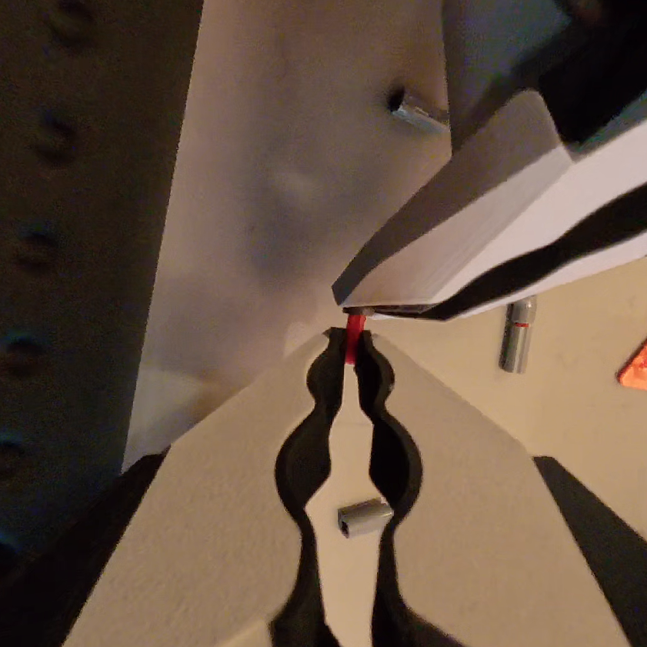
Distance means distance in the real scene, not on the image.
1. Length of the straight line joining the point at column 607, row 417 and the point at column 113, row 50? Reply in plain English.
The distance is about 8.2 inches.
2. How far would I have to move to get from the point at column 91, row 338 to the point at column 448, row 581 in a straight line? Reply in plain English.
They're about 3.8 inches apart.
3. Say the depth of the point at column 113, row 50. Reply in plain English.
Depth: 5.2 inches.
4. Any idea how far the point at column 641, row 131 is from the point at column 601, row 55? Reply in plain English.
0.5 inches
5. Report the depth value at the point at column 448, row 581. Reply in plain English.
The depth is 2.8 inches.
